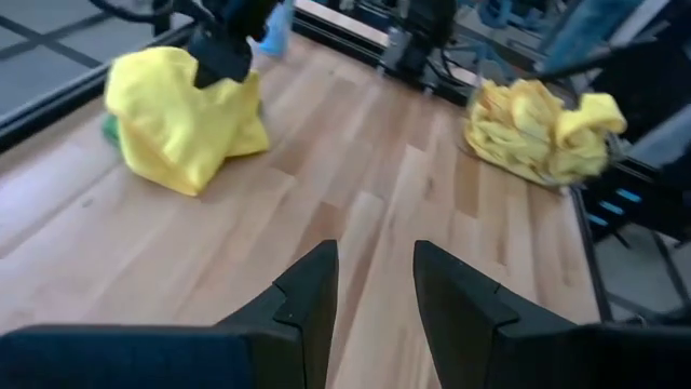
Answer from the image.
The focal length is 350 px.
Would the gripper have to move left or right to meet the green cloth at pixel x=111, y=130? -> left
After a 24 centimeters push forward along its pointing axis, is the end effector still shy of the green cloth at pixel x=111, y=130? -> yes
